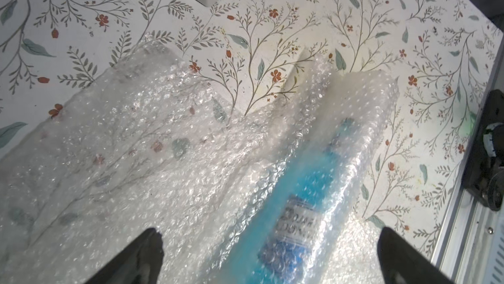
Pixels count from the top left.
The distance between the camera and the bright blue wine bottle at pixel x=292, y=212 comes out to two hundred nineteen millimetres.
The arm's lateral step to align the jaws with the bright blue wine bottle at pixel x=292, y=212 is twenty-five millimetres to the right.
